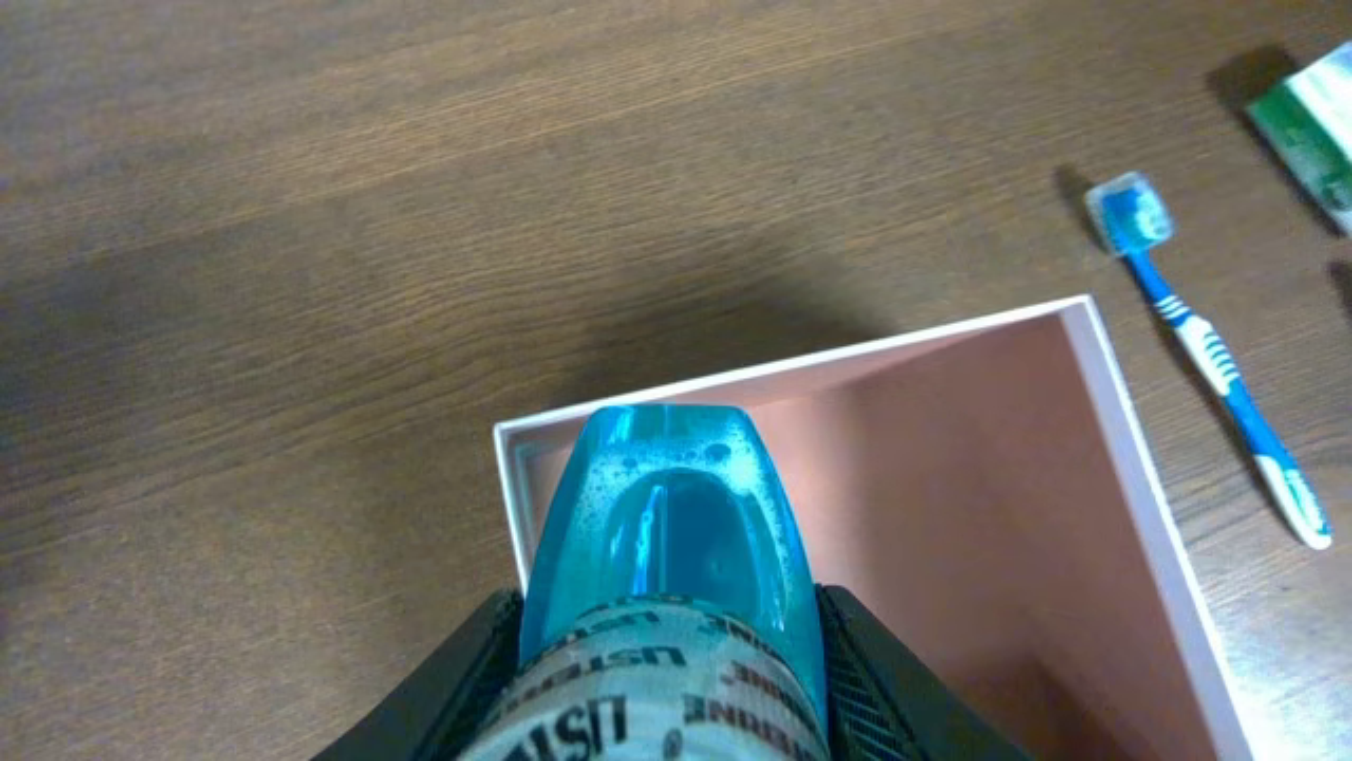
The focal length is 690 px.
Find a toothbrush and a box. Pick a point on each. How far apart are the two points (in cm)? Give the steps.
Toothbrush: pixel (1129, 212), depth ≈ 31.9 cm
Box: pixel (951, 434), depth ≈ 30.5 cm
Gap in the image plane ≈ 13.6 cm
Depth gap = 31.9 − 30.5 = 1.4 cm
Total distance = √(gap in the image plane² + depth gap²) = √(13.6² + 1.4²) = 13.7 cm
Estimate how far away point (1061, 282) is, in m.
0.33
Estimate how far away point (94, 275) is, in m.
0.28
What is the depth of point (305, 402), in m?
0.27
